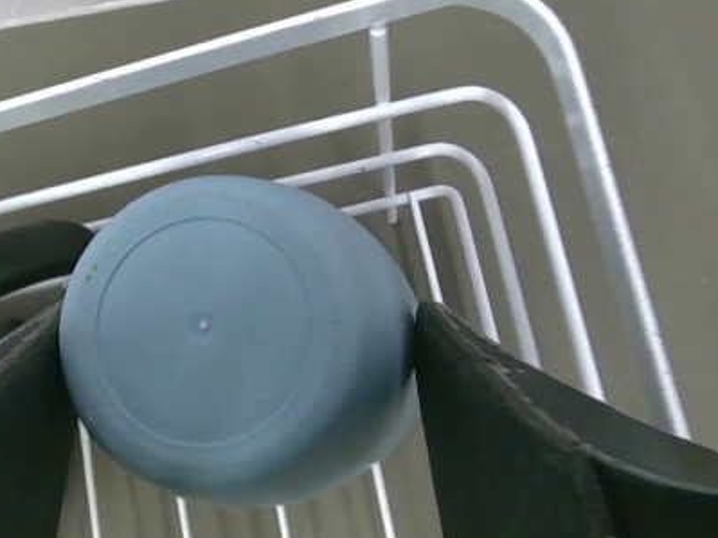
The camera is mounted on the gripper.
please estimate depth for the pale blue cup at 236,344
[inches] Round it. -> Approximately 4 inches
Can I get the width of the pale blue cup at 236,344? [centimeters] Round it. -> Approximately 6 centimeters
